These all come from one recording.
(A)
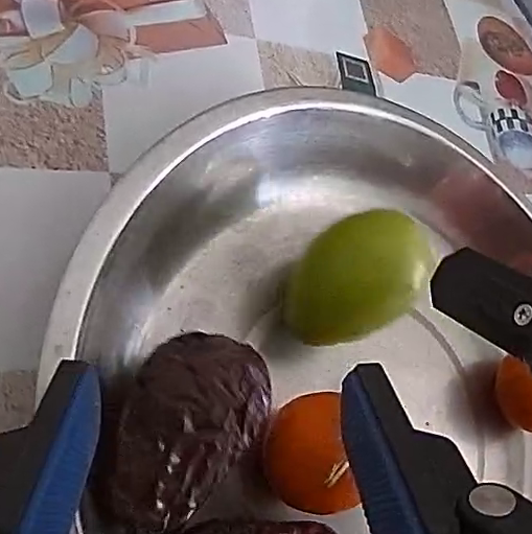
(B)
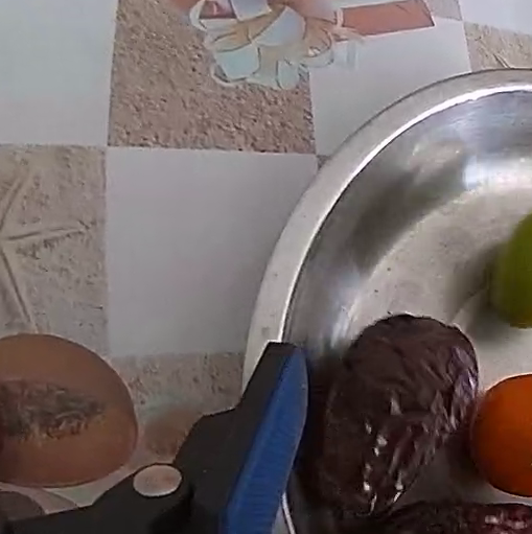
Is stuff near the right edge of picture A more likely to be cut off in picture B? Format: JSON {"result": "yes"}
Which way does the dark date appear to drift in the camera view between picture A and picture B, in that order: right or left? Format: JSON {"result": "right"}
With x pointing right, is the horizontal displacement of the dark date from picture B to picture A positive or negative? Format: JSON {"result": "negative"}
